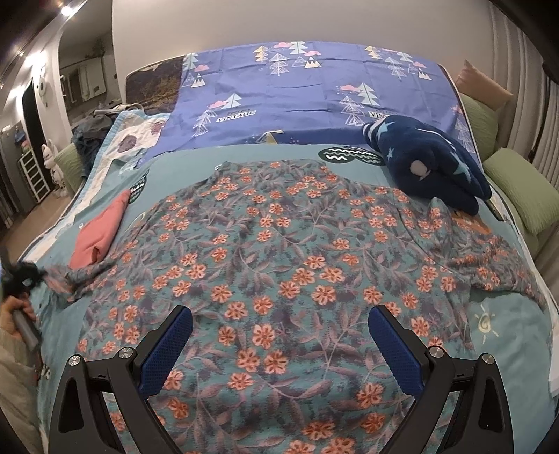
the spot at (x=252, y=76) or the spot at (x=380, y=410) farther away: spot at (x=252, y=76)
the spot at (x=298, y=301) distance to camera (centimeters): 17.9
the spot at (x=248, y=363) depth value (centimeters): 14.3
